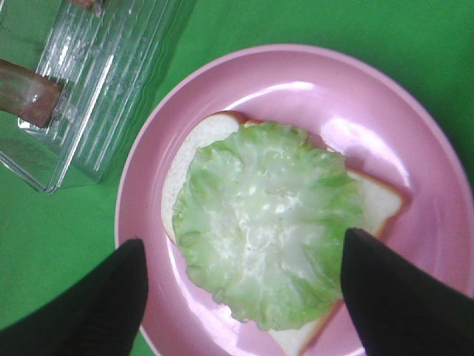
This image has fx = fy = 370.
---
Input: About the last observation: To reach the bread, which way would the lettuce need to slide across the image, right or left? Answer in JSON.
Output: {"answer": "right"}
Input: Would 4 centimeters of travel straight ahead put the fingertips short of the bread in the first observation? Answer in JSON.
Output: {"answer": true}
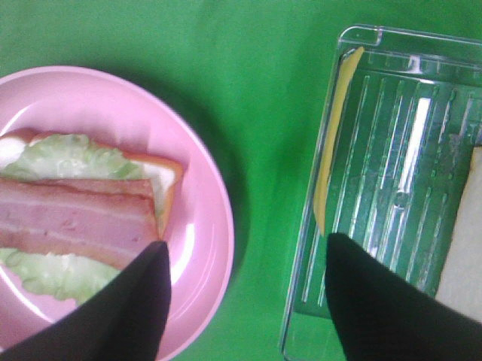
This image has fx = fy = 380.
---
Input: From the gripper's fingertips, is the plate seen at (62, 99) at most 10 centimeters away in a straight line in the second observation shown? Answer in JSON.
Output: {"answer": false}
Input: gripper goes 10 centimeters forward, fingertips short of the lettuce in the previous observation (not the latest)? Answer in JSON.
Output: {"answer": false}
